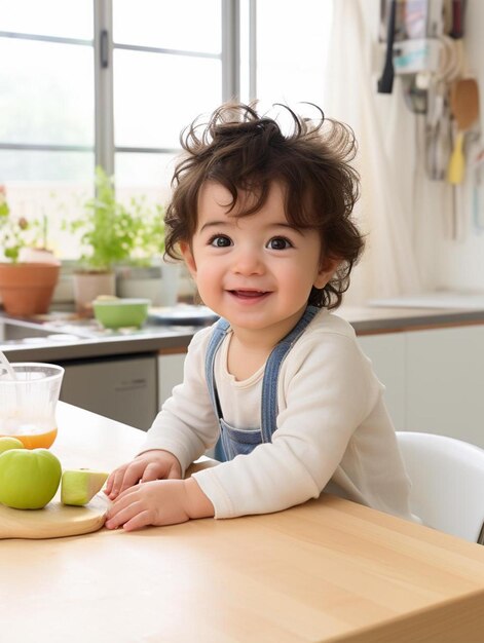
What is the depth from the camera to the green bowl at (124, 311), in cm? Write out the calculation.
Edge pixels: (93, 311), (147, 315)
Physical size parallel to the image plane ≈ 14.8 cm
Size in the image = √((147 − 93)² + (315 − 311)²) = 54 px
Focal length ≈ 1000 px
Distance = focal length × physical size ÷ size in the image = 1000 × 14.8 ÷ 54 = 274.1 cm
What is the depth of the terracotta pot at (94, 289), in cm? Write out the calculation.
Edge pixels: (89, 271), (89, 317)
Physical size parallel to the image plane ≈ 14.3 cm
Size in the image = 317 − 271 = 46 px
Distance = focal length × physical size ÷ size in the image = 1000 × 14.3 ÷ 46 = 310.9 cm
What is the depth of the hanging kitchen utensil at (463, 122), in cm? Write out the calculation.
Edge pixels: (465, 77), (460, 184)
Physical size parallel to the image plane ≈ 37.6 cm
Size in the image = √((465 − 460)² + (184 − 77)²) = 107 px
Distance = focal length × physical size ÷ size in the image = 1000 × 37.6 ÷ 107 = 351.4 cm
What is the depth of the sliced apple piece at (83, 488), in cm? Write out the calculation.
Edge pixels: (60, 481), (106, 480)
Physical size parallel to the image plane ≈ 4.5 cm
Size in the image = √((106 − 60)² + (481 − 480)²) = 46 px
Distance = focal length × physical size ÷ size in the image = 1000 × 4.5 ÷ 46 = 97.8 cm
